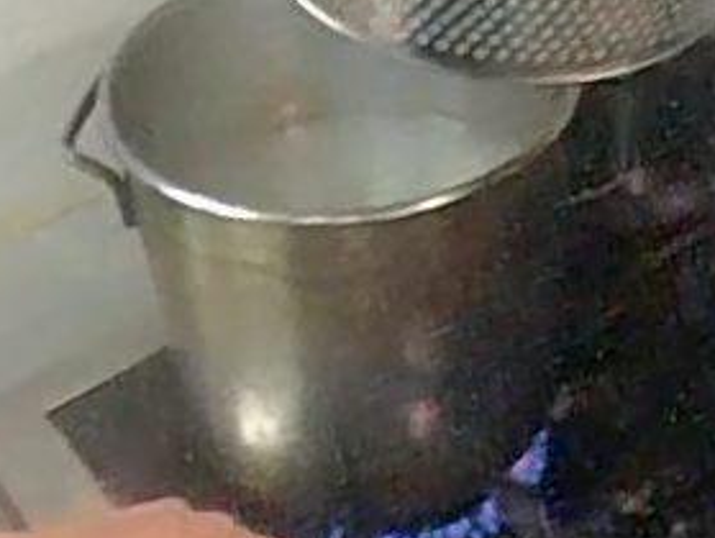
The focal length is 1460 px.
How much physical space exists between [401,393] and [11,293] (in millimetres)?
444

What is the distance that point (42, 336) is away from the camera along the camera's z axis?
124.7cm

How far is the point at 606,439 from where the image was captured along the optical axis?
0.94 meters

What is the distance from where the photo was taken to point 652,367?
3.062 ft

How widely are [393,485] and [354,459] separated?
0.03 metres

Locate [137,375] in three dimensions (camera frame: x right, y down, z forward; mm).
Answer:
(-154, 74, 1030)

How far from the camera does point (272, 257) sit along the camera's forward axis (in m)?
0.76

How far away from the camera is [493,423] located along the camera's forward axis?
0.94 meters

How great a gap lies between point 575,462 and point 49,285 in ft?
1.69

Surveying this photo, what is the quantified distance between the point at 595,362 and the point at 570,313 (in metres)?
0.04

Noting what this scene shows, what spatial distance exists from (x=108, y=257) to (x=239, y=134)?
0.976 feet

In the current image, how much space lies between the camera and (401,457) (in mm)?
937

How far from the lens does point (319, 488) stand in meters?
0.94

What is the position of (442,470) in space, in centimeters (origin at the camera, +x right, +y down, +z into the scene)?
(5.4, 12.8, 94.0)

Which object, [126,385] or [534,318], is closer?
[534,318]

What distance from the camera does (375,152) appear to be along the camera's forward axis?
0.98m

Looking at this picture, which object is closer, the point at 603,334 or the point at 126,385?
the point at 603,334

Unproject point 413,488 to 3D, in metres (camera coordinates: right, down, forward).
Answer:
(0.036, 0.139, 0.941)

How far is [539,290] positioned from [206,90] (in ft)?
0.87

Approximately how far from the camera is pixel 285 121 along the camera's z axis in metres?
0.99
